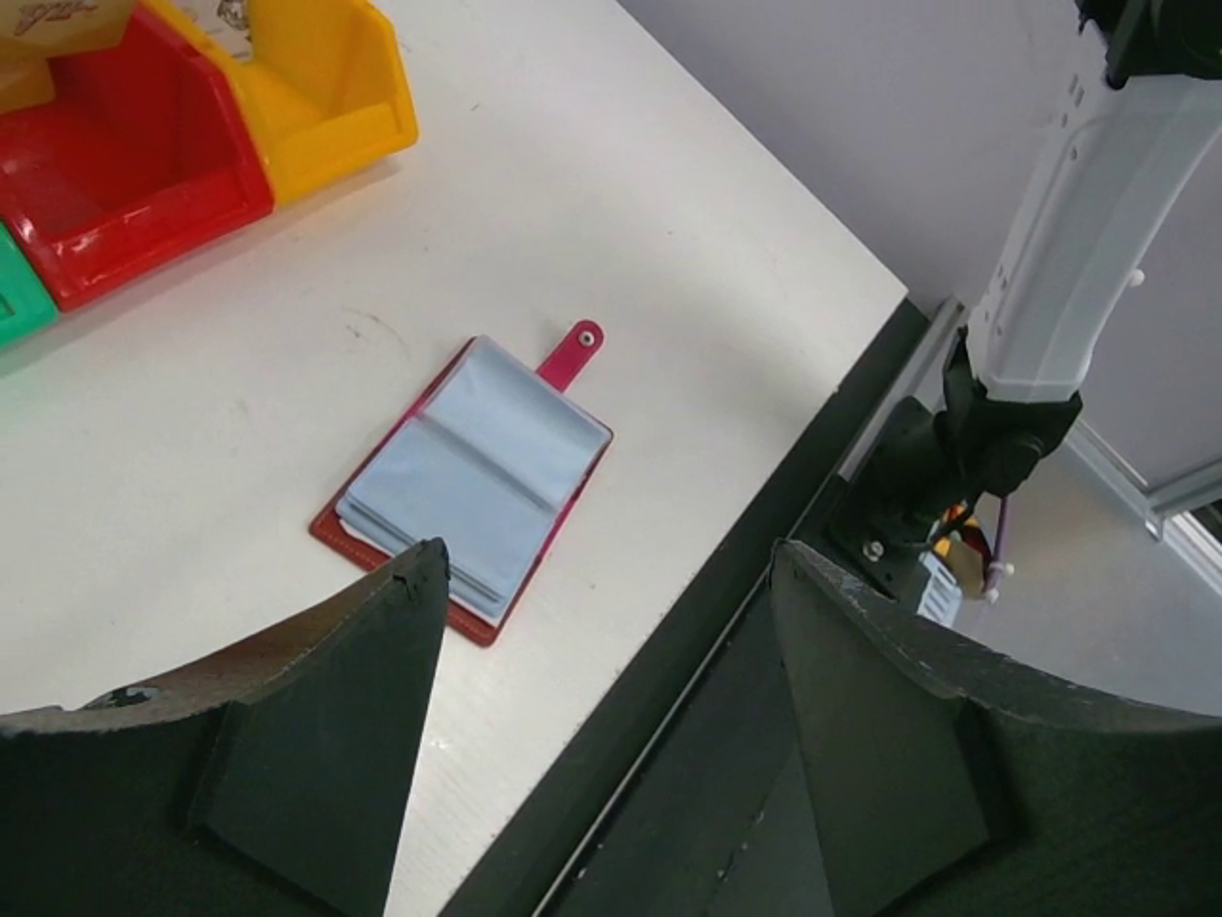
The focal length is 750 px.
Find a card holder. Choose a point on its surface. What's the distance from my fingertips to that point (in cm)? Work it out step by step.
Where the fingertips would meet: at (606, 557), depth ≈ 14.9 cm
Card holder: at (485, 467), depth ≈ 40.1 cm
Ahead = object depth - fingertip depth = 40.1 - 14.9 = 25.2 cm
Right of the fingertips ≈ -6.7 cm
Down from the fingertips ≈ -1.9 cm
Distance = √(ahead² + right² + down²) = √(25.2² + (-6.7)² + (-1.9)²) = 26.1 cm
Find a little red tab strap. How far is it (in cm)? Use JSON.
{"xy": [566, 362], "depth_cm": 46.4}
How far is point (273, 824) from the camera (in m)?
0.075
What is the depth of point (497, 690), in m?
0.356
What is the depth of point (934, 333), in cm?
72.0
